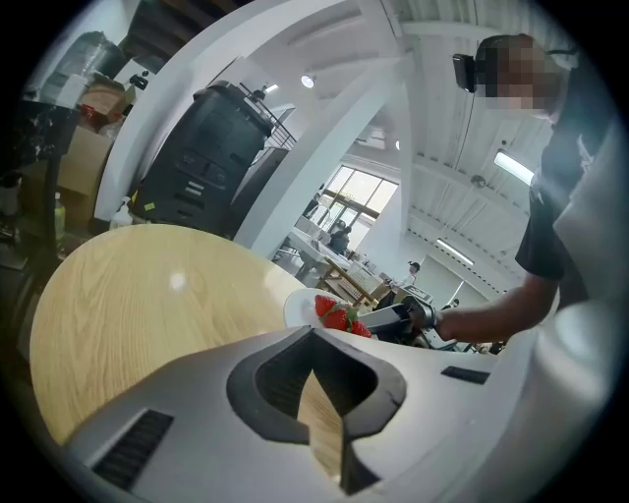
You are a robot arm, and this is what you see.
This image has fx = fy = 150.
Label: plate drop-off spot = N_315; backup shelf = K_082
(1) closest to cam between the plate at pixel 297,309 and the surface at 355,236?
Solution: the plate at pixel 297,309
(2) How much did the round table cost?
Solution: The photo can't tell me what the table cost.
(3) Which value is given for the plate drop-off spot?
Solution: The plate drop-off spot is given as N_315.
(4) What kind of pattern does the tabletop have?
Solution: Light wood grain
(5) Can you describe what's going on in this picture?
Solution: A fisheye view from a gripper shows a round wooden table with red strawberries on a white plate at its edge, while a person with a blurred face reaches in with a device in a bright, busy workshop-like room.
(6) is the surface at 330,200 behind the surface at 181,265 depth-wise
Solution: yes
